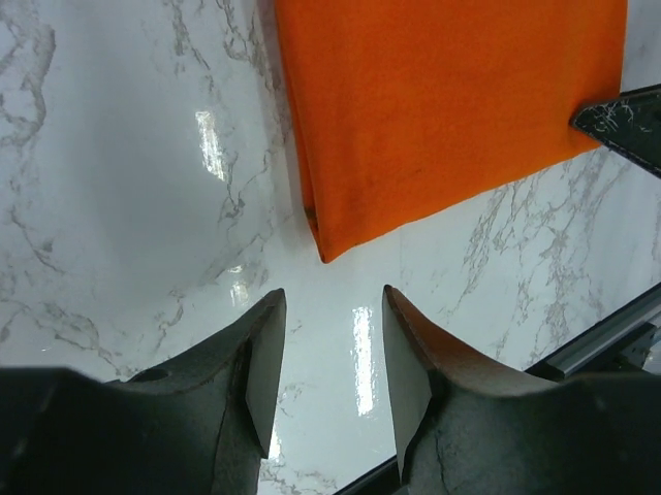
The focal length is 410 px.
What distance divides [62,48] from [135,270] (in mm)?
71

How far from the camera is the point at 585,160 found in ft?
0.906

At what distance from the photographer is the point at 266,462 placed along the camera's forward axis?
21.1 cm

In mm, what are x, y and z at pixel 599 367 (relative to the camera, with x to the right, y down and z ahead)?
(269, 121, 409)

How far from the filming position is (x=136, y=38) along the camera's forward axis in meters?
0.119

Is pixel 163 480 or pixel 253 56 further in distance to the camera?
pixel 253 56

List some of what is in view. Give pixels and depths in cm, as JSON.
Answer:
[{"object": "orange t-shirt", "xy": [444, 103], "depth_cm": 17.2}]

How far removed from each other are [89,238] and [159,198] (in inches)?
1.00

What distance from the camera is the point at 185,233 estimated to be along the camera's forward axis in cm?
14.7

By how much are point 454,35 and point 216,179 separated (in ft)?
0.371

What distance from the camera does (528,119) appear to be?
0.655 feet

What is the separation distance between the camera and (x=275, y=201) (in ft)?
0.531

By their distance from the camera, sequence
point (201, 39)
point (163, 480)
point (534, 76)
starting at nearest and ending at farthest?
1. point (163, 480)
2. point (201, 39)
3. point (534, 76)

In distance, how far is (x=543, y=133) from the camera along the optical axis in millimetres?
210

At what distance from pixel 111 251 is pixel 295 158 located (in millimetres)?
75

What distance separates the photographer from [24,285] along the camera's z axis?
125 millimetres

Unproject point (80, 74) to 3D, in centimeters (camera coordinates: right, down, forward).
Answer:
(-7.4, -5.0, 11.5)

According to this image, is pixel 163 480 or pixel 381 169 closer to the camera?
pixel 163 480
